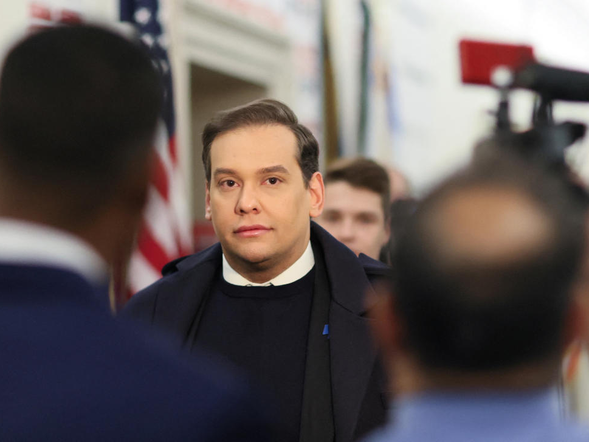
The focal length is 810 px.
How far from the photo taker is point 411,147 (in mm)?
7490

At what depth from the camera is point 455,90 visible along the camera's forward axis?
823 cm

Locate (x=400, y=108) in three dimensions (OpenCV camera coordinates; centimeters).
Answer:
(95, -100, 723)

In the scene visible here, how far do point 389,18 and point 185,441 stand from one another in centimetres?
662

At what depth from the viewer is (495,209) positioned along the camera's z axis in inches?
31.4

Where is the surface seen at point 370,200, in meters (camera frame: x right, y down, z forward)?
(0.30, -0.08, 3.15)

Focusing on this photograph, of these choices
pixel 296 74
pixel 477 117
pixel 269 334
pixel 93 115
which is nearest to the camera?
pixel 93 115

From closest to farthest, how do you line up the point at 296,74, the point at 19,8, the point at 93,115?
the point at 93,115 → the point at 19,8 → the point at 296,74

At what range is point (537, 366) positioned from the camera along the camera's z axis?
785 mm

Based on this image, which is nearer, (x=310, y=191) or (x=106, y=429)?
(x=106, y=429)

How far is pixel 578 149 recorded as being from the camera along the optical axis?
127 centimetres

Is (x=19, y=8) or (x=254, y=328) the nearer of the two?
(x=254, y=328)

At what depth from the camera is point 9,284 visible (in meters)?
0.90

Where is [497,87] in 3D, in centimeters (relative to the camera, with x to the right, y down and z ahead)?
(31, -20, 123)

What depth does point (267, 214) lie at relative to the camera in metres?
2.19

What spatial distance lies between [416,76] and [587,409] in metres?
3.31

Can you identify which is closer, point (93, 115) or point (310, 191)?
point (93, 115)

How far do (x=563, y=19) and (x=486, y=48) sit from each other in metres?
6.48

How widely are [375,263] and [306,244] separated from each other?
0.21 meters

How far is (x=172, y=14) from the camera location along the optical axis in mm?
4339

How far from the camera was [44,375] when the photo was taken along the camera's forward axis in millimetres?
859

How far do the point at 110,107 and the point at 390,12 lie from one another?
6.52 m

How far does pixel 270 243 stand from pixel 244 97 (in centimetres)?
338
